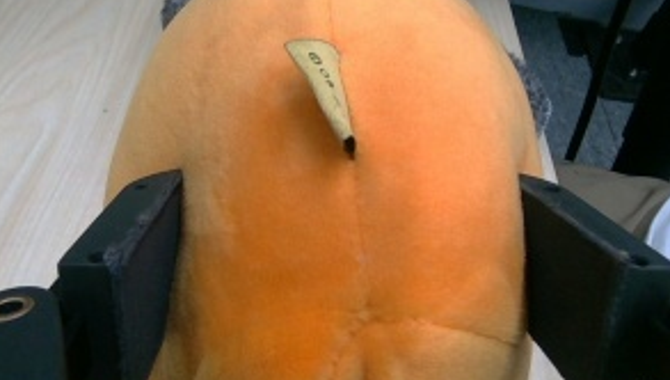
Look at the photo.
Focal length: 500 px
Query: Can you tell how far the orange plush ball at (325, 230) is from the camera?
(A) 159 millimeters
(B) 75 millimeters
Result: (B) 75 millimeters
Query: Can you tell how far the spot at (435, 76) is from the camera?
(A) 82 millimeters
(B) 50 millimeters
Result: (A) 82 millimeters
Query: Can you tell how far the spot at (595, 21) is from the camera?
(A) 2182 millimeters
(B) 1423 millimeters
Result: (B) 1423 millimeters
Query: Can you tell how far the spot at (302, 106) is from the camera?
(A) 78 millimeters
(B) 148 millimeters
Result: (A) 78 millimeters
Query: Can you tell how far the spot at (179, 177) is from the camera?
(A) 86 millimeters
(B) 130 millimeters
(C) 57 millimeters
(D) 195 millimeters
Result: (A) 86 millimeters
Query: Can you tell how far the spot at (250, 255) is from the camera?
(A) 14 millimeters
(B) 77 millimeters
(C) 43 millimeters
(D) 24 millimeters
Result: (B) 77 millimeters
